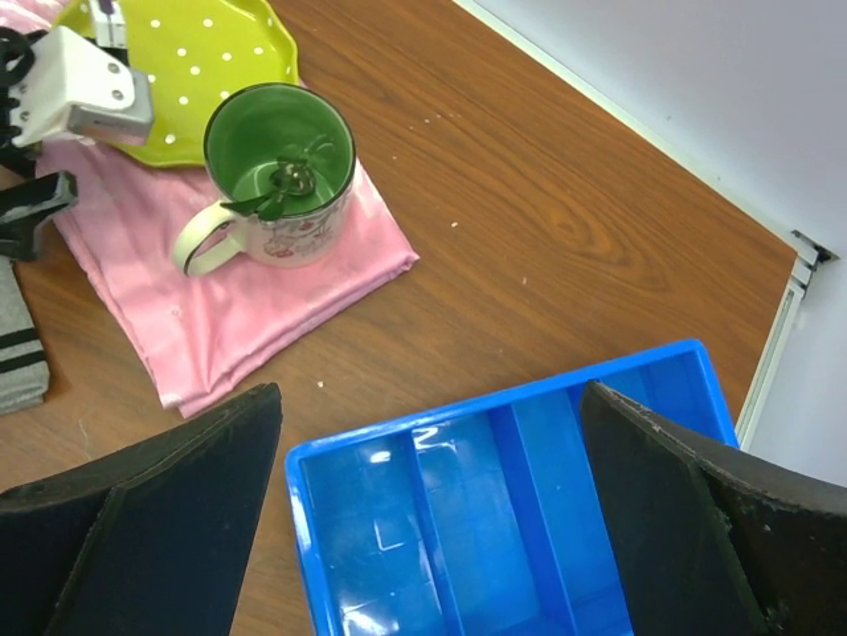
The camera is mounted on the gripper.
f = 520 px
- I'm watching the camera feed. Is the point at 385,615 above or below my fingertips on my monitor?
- below
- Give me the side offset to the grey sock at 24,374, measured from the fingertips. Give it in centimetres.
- 30.0 centimetres left
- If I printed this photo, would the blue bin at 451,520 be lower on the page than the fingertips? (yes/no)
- yes
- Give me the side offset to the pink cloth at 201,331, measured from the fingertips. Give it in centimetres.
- 18.4 centimetres left
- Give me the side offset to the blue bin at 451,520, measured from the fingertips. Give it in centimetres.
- 1.6 centimetres right
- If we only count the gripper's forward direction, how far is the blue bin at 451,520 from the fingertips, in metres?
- 0.071 metres
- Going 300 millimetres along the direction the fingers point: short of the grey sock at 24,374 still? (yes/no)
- no
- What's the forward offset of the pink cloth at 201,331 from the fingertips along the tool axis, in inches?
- 7.0 inches
